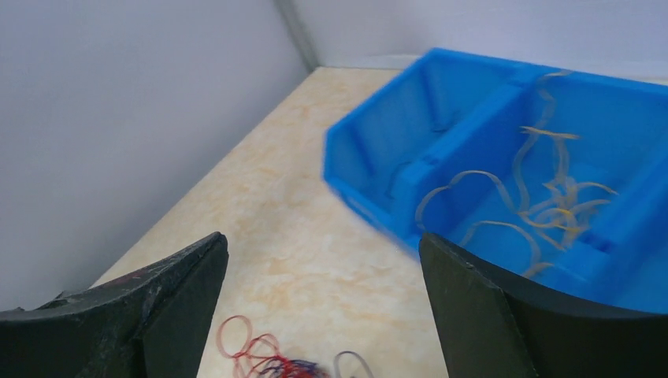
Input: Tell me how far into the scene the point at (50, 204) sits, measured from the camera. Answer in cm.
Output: 57.5 cm
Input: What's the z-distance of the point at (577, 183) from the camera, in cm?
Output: 37.5 cm
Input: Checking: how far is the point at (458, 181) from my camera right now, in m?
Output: 0.361 m
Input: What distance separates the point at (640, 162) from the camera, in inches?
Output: 12.9 in
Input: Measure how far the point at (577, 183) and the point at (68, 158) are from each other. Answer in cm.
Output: 75.5 cm
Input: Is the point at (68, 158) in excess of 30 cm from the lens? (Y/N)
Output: Y
